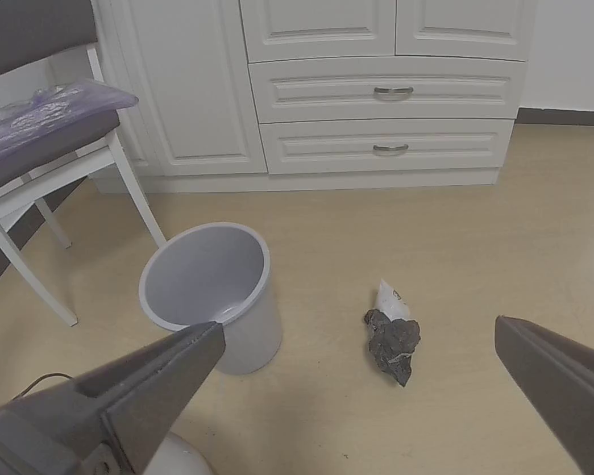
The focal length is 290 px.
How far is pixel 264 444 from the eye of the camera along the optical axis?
50.0 cm

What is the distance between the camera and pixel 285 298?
721mm

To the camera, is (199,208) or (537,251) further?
(199,208)

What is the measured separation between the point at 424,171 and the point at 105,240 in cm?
110.7

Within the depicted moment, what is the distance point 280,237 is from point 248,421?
1.598ft

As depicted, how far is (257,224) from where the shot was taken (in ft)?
3.051

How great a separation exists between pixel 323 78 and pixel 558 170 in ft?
3.313

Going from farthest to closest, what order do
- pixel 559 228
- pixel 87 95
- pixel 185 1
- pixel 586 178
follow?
pixel 586 178 > pixel 559 228 > pixel 185 1 > pixel 87 95

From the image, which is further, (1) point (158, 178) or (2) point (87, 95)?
(1) point (158, 178)

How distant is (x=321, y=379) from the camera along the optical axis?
57.2 cm

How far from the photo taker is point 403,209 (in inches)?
34.39

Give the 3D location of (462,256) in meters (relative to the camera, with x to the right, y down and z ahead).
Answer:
(0.434, 0.064, 0.709)

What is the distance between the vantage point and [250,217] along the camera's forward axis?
956mm

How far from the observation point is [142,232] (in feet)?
3.173

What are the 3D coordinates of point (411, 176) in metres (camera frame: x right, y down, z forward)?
(0.375, -0.195, 0.905)

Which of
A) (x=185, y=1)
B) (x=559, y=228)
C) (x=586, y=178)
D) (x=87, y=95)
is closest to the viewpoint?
(x=87, y=95)

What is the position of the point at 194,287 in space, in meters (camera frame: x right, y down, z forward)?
(-0.215, 0.108, 0.625)

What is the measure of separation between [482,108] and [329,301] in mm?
688

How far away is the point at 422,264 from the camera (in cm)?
71.8

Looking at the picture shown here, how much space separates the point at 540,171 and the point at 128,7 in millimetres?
1535

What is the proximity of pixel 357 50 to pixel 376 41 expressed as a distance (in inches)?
2.12

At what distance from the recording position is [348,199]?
37.49 inches

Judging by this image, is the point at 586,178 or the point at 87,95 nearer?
the point at 87,95
